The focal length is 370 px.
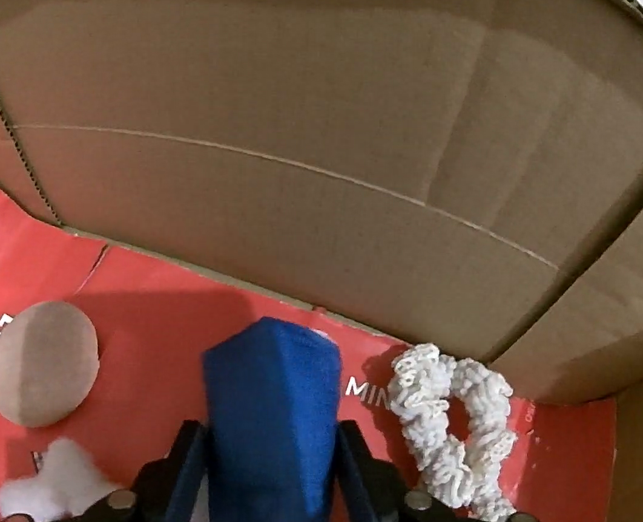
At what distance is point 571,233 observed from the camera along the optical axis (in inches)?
3.13

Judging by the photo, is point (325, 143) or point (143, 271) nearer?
point (325, 143)

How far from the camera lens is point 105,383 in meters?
0.117

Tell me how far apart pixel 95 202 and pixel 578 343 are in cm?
19.2

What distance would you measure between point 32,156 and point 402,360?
17.1cm

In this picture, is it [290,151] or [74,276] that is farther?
[74,276]

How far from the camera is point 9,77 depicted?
0.087 m

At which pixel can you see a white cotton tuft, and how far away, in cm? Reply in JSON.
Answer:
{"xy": [55, 482], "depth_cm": 7.7}

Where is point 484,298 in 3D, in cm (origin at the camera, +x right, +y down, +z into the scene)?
(5.1, 1.0, 10.8)

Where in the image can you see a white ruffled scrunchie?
[448, 430]

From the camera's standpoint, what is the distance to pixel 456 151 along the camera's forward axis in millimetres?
79

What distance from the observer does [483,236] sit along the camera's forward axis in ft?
0.304

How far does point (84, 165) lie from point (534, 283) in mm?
158

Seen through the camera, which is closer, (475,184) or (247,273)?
(475,184)

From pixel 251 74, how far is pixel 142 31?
31 millimetres

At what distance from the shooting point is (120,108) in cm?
9.5

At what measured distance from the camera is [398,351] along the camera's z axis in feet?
0.461

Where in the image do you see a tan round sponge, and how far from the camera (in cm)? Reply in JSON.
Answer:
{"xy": [44, 364], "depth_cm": 10.8}

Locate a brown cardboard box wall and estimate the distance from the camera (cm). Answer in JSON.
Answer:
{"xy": [327, 128], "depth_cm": 8.6}

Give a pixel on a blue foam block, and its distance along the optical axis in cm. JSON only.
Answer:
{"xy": [273, 437], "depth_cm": 9.0}

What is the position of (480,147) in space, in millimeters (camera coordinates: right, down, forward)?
(36, -27, 75)

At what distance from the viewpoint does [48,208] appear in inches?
5.85
